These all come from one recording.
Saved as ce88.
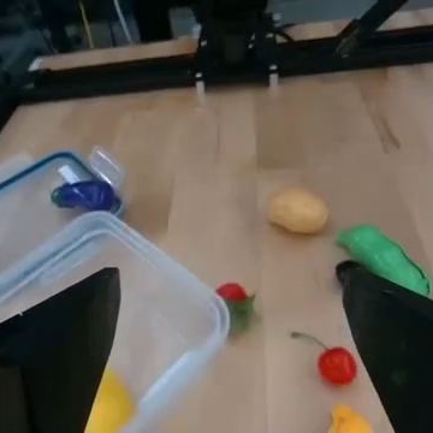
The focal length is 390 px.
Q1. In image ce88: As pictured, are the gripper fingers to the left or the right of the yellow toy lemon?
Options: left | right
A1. right

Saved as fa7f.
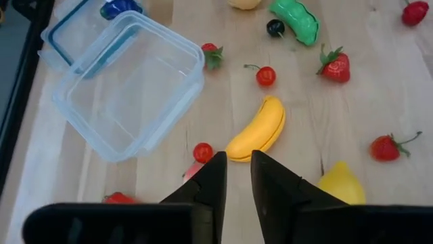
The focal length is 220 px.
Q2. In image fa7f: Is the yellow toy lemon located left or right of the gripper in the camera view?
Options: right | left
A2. right

